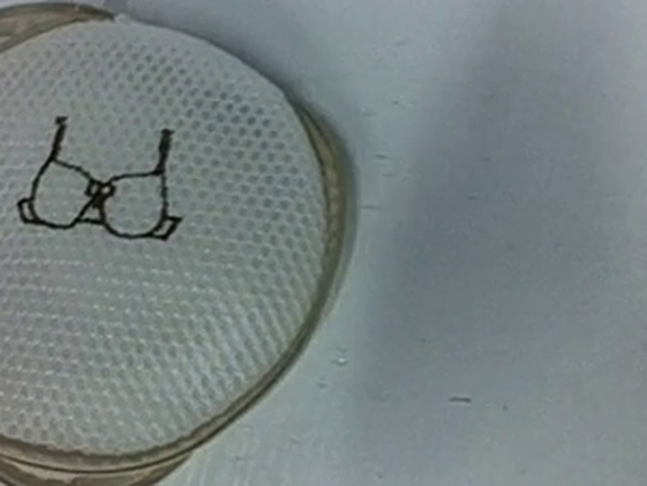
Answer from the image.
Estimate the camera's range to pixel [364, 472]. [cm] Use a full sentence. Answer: Looking through the camera, pixel [364, 472] is about 24.3 centimetres away.
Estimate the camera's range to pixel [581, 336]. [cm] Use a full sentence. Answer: Looking through the camera, pixel [581, 336] is about 23.3 centimetres away.
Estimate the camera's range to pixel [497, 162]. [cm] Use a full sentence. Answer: Looking through the camera, pixel [497, 162] is about 24.8 centimetres away.
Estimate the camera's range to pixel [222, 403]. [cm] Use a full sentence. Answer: Looking through the camera, pixel [222, 403] is about 22.0 centimetres away.
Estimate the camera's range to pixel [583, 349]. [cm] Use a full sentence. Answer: Looking through the camera, pixel [583, 349] is about 23.3 centimetres away.
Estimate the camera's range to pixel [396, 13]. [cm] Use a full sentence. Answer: Looking through the camera, pixel [396, 13] is about 26.4 centimetres away.
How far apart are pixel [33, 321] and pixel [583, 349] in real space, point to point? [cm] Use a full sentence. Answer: In the real scene, pixel [33, 321] and pixel [583, 349] are separated by 17.7 centimetres, point to point.
